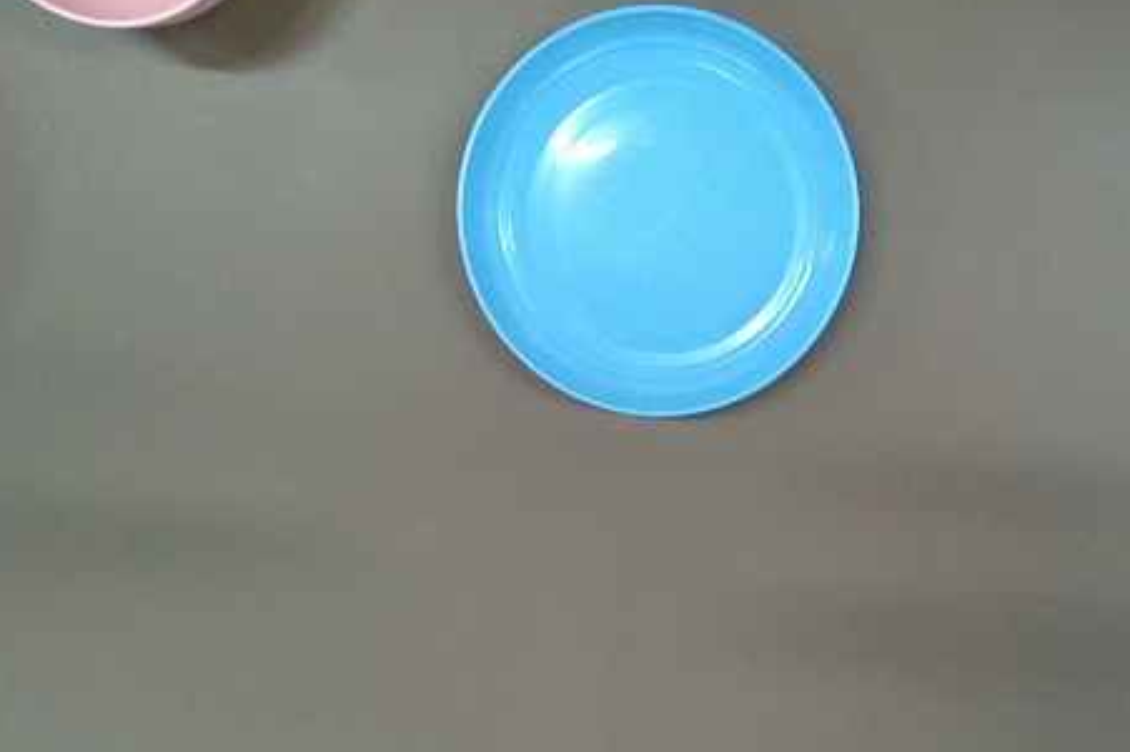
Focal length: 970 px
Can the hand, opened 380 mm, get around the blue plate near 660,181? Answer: yes
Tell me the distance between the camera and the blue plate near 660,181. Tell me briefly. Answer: Roughly 492 mm from the viewpoint.
